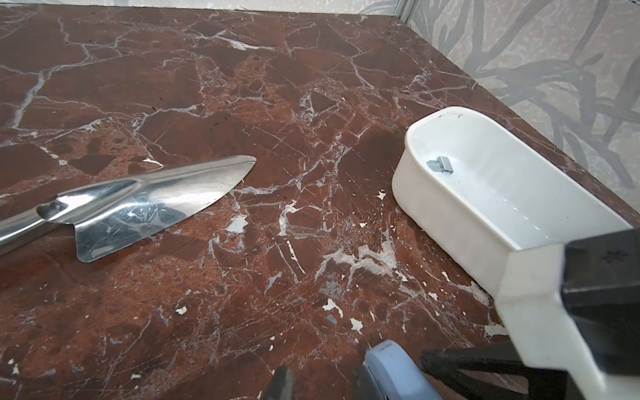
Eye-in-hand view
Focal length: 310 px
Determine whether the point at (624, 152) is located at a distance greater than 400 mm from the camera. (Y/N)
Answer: Y.
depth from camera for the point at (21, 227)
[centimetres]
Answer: 19.0 cm.
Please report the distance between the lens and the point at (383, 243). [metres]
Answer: 0.297 m.
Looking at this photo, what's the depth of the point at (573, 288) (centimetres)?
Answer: 8.8 cm.
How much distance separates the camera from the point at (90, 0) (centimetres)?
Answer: 43.5 cm.
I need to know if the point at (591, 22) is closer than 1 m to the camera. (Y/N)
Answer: Y.
